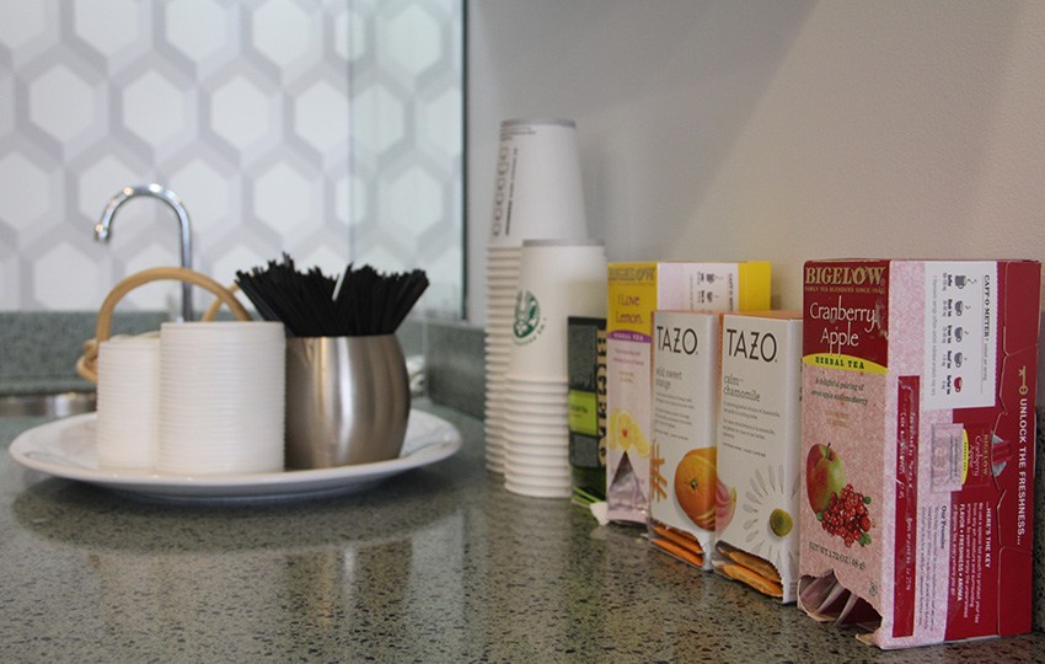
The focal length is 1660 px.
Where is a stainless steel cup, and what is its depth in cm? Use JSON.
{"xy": [344, 400], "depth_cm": 107.0}
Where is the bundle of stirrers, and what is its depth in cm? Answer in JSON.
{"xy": [332, 298], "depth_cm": 108.6}
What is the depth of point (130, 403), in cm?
106.0
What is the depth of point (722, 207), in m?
1.03
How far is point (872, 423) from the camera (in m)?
0.78
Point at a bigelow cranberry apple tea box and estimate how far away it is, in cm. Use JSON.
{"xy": [917, 448], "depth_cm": 77.2}
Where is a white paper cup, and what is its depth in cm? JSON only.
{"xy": [553, 304], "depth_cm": 104.4}
